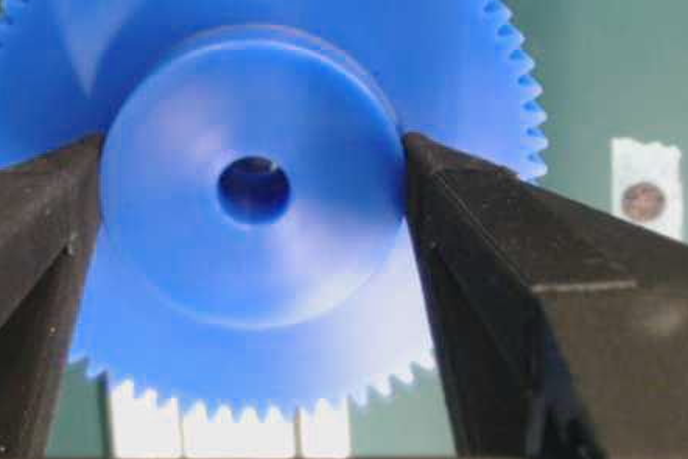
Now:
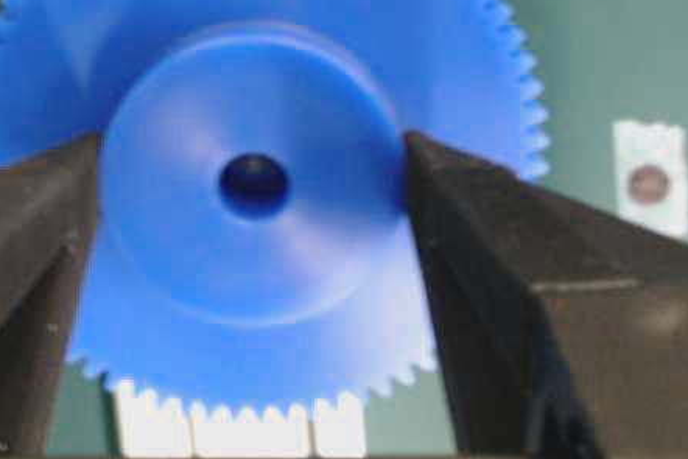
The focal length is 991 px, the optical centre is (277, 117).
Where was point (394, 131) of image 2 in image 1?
moved
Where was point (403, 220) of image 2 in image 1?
moved
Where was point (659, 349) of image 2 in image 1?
on the gripper
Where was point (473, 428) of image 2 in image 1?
on the gripper
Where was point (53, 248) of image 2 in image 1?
on the gripper
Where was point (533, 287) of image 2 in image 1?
on the gripper
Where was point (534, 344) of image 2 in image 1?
on the gripper
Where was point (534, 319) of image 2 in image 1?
on the gripper
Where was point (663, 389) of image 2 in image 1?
on the gripper
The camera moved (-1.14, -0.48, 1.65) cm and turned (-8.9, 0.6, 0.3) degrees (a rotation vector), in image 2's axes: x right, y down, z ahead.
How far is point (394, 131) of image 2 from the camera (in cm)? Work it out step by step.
In image 1: it moved, so can't triangulate
Estimated depth ≈ 15.1 cm
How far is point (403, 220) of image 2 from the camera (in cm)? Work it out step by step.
In image 1: it moved, so can't triangulate
Estimated depth ≈ 15.9 cm
